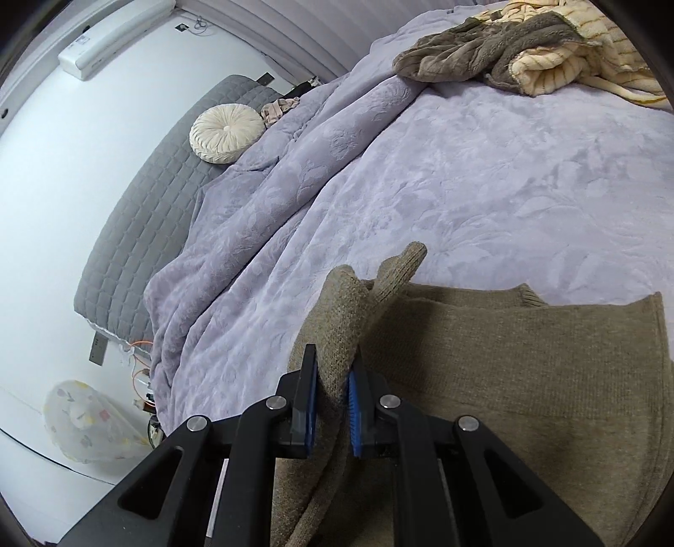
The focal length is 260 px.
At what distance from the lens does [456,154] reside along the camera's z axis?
25.3cm

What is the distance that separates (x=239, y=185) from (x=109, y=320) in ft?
2.79

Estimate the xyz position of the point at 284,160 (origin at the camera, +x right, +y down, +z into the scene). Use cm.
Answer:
(-10.0, -27.6, 50.5)

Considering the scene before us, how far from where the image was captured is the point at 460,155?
0.25 m

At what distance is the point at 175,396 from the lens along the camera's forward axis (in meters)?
0.54

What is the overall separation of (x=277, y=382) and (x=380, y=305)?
22.5 cm

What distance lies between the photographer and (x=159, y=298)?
2.321 ft

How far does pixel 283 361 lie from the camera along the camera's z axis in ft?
1.05

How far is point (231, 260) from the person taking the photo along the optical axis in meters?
0.50

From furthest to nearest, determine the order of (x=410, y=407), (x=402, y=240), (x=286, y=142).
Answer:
(x=286, y=142)
(x=402, y=240)
(x=410, y=407)

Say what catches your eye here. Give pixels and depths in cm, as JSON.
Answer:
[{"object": "taupe knit garment", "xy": [505, 370], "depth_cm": 13.0}, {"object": "lavender bedspread", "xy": [463, 177], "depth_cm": 23.2}]

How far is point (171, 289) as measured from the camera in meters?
0.71

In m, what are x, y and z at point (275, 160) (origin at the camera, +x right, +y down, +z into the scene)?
(-0.202, -0.471, 0.862)

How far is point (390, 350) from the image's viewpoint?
173mm

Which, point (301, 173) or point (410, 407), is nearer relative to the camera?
point (410, 407)

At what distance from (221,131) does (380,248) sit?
115.3cm

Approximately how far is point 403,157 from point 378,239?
5.48 inches

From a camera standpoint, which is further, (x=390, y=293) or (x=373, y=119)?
(x=373, y=119)
